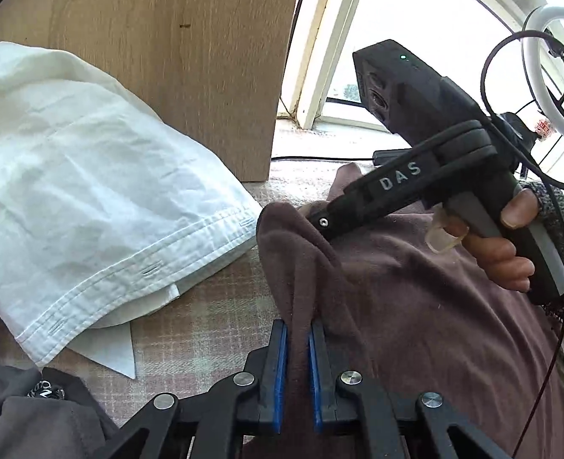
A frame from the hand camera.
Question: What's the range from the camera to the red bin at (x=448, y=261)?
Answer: not in this picture

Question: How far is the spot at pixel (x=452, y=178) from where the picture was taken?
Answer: 4.2 in

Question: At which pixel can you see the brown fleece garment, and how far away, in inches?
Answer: (x=429, y=310), 6.4 in

